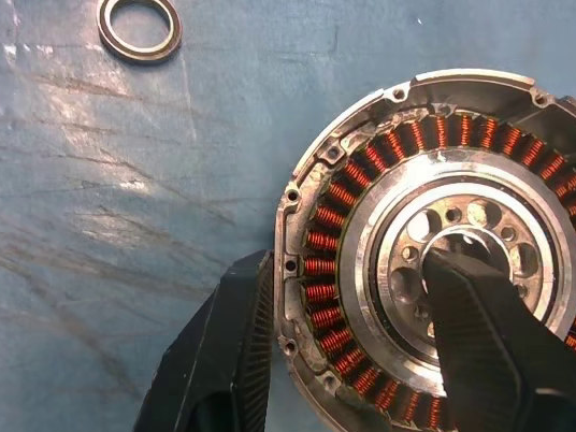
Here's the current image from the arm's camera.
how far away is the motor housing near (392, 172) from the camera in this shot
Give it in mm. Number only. 102
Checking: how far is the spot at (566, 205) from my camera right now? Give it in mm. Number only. 104
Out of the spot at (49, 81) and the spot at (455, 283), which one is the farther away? spot at (49, 81)
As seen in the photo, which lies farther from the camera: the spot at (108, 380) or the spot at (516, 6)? spot at (516, 6)
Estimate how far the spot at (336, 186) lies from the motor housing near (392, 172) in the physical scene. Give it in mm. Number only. 14
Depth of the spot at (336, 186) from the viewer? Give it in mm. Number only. 100
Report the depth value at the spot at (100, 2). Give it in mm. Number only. 106
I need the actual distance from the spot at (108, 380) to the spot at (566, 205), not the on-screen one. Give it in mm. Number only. 119
